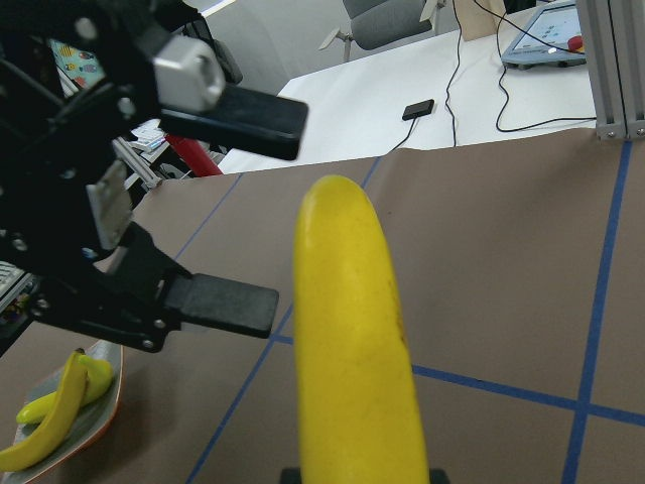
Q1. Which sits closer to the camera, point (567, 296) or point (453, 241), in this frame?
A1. point (567, 296)

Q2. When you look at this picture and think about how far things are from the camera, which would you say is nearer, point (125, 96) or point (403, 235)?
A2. point (125, 96)

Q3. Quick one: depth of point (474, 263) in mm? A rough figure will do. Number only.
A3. 582

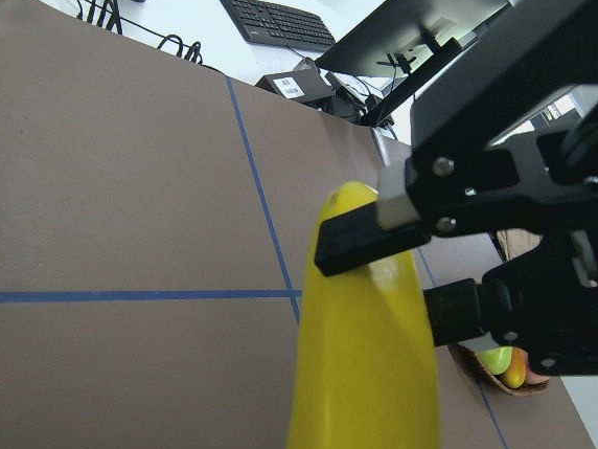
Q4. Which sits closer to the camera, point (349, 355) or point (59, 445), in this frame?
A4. point (349, 355)

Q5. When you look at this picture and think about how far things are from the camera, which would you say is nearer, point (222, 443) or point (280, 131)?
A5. point (222, 443)

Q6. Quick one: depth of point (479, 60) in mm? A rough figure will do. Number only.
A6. 127

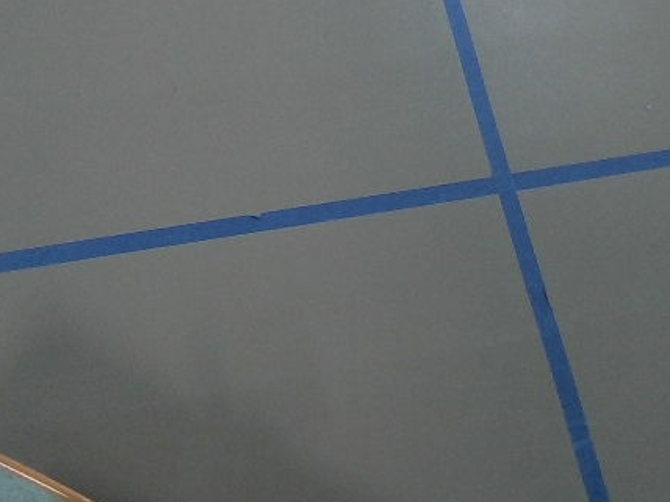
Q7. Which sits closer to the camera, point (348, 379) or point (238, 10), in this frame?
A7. point (348, 379)

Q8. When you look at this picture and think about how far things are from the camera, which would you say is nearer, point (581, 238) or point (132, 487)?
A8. point (132, 487)

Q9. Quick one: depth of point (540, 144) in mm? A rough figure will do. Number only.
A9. 401

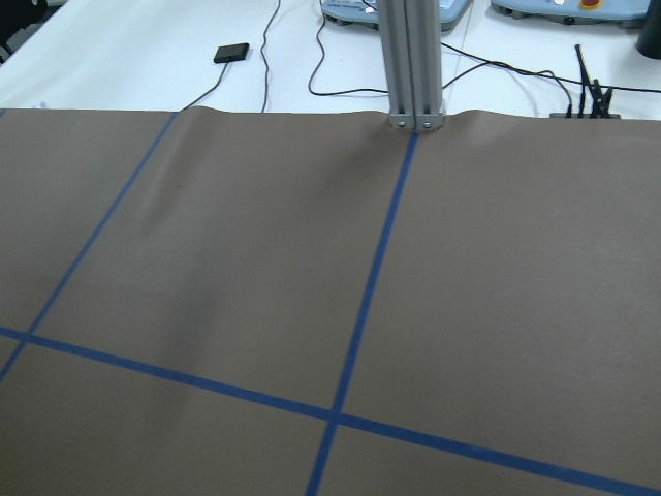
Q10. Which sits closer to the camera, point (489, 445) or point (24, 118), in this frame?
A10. point (489, 445)

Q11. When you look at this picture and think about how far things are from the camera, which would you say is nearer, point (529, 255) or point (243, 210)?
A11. point (529, 255)

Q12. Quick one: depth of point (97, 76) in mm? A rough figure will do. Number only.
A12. 1175

